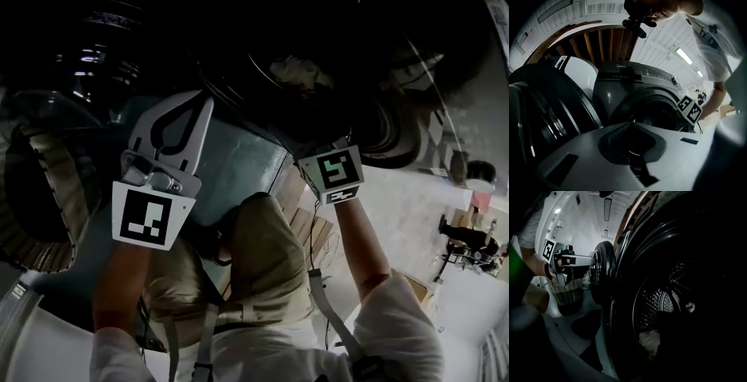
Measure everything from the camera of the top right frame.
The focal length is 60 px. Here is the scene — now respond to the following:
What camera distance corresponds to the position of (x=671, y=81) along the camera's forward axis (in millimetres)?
308

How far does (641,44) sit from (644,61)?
898mm

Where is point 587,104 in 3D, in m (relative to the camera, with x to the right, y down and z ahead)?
(-0.099, 0.023, 0.117)

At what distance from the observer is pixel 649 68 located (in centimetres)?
28.3

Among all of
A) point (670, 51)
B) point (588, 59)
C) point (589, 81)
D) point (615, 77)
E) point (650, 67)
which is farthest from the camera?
point (670, 51)

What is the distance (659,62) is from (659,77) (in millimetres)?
2545

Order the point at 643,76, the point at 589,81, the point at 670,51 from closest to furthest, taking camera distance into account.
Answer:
the point at 643,76 → the point at 589,81 → the point at 670,51

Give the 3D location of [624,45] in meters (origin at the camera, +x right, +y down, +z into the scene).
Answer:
(-0.137, -1.448, 1.341)

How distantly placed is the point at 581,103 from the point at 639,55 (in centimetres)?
211.0

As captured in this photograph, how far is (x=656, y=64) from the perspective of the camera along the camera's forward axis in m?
2.24

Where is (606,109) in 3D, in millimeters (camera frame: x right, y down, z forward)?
(-76, 49, 183)

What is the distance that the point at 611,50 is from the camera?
1.29m

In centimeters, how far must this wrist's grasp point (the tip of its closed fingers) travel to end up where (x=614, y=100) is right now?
11.0

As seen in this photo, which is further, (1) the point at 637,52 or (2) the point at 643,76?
(1) the point at 637,52

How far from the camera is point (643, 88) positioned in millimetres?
233

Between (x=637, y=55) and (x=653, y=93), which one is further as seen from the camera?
(x=637, y=55)

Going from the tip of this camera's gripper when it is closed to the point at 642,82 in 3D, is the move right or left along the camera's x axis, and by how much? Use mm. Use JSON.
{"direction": "right", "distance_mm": 52}

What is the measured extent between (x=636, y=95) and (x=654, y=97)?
89 mm

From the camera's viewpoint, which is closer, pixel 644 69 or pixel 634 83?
pixel 634 83

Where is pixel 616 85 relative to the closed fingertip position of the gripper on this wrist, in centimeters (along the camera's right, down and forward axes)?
(-5.3, -8.8, 10.4)

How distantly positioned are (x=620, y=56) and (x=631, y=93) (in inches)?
79.57

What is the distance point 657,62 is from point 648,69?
8.394 ft

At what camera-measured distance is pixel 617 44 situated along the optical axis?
1.20 metres

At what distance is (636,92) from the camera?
222 millimetres

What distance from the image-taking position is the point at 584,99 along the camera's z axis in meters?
0.11

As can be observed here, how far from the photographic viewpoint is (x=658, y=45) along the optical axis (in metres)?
1.32
